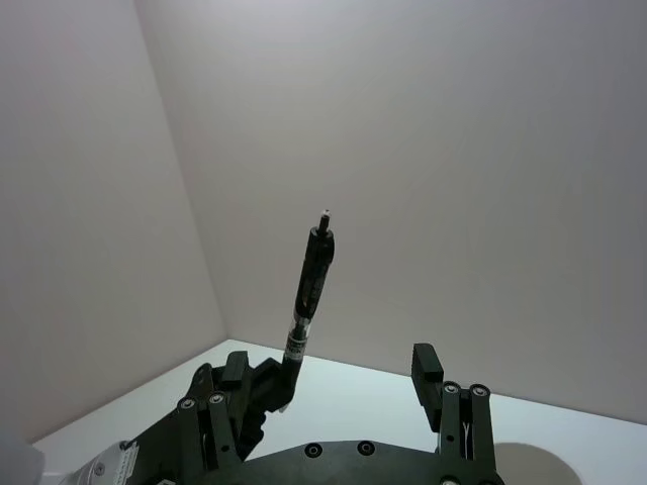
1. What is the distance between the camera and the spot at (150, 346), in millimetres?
About 888 mm from the camera.
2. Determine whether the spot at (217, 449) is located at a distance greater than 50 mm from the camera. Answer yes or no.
Yes.
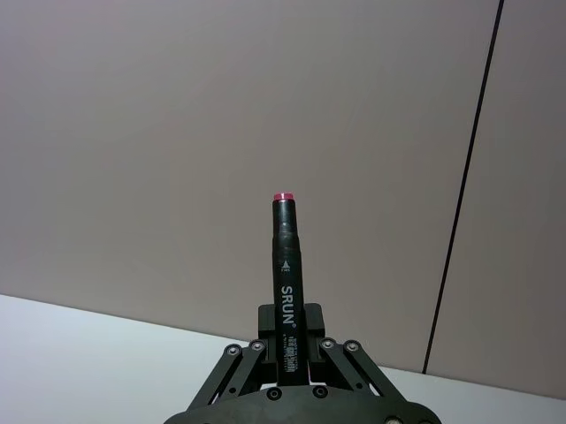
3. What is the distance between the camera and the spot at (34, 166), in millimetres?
About 507 mm from the camera.
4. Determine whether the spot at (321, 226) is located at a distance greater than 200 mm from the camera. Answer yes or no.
Yes.
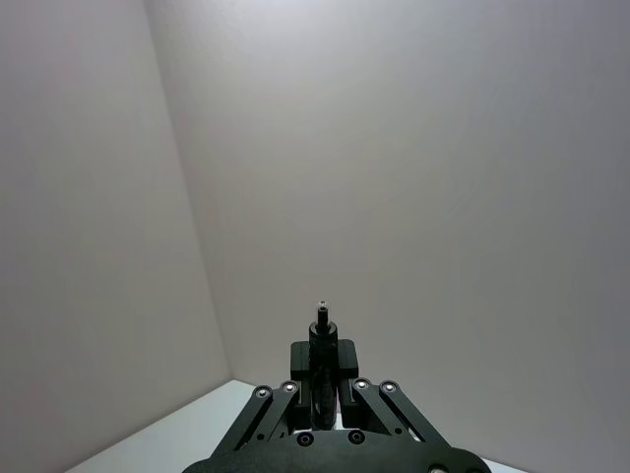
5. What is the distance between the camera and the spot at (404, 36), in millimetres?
About 491 mm from the camera.
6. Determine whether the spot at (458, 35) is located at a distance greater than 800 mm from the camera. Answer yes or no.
No.
